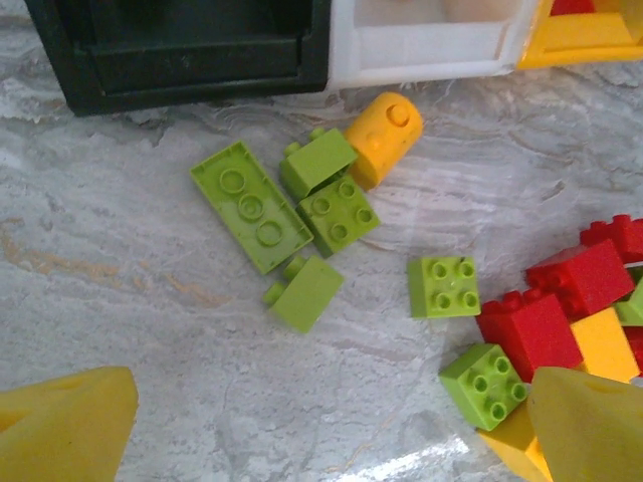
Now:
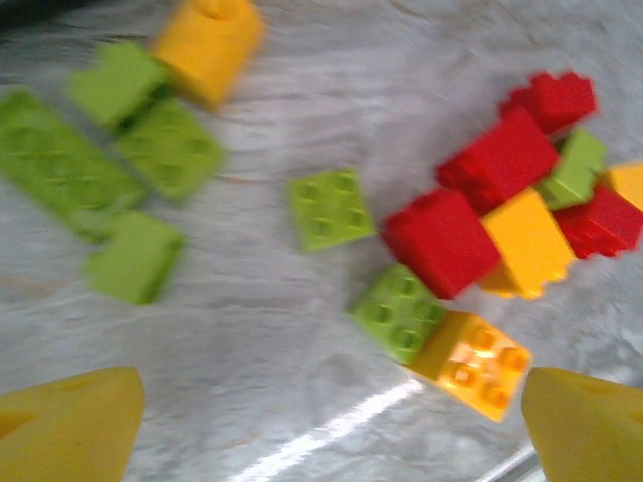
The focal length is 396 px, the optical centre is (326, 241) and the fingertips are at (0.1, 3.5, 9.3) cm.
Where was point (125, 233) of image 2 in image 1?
[307, 273]
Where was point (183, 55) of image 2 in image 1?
[370, 147]
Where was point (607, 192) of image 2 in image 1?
out of view
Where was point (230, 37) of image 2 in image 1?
[403, 140]
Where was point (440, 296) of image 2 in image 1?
[525, 379]
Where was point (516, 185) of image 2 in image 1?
[599, 301]
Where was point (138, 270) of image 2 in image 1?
[312, 305]
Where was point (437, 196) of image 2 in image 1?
[536, 296]
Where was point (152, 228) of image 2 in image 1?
[330, 274]
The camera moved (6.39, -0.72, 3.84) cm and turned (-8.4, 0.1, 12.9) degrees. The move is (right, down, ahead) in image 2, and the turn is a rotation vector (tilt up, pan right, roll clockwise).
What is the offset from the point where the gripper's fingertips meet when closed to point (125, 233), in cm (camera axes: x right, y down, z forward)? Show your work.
Same point in image 1: (307, 273)
Lens distortion: small
With the camera's turn undone = (307, 273) rotated by (8.4, -0.1, -12.9) degrees = (307, 219)
Parallax in x = 307 - 125 = 182 px
Pixels from centre = 307 - 326 = -19 px
Depth = (focal length × move right - pixels from centre × move ahead) / parallax = (396 × 6.39 - (-19) × 3.84) / 182 = (2530.44 - (-72.96)) / 182 = 2603.4 / 182 = 14.3 cm
Right of the camera = (x - centre x) × depth / focal length = (125 - 326) × 14.3 / 396 = -7.3 cm
Down from the camera = (y - centre y) × depth / focal length = (233 - 241) × 14.3 / 396 = -0.3 cm
From the fingertips = (right, down, depth) - fingertips = (-7.3, -0.3, 14.3) - (0.1, 3.5, 9.3) = (-7.4, -3.8, 5.0) cm
Between the fingers? no
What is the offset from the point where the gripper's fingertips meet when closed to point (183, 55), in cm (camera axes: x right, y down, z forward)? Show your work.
Same point in image 1: (370, 147)
Lens distortion: small
With the camera's turn undone = (370, 147) rotated by (8.4, -0.1, -12.9) degrees = (342, 76)
Parallax in x = 342 - 183 = 159 px
Pixels from centre = 342 - 326 = 16 px
Depth = (focal length × move right - pixels from centre × move ahead) / parallax = (396 × 6.39 - 16 × 3.84) / 159 = (2530.44 - 61.44) / 159 = 2469 / 159 = 15.5 cm
Right of the camera ≈ -5.7 cm
Down from the camera ≈ -7.4 cm
From the fingertips = (right, down, depth) - fingertips = (-5.7, -7.4, 15.5) - (0.1, 3.5, 9.3) = (-5.8, -10.9, 6.2) cm
Between the fingers? no
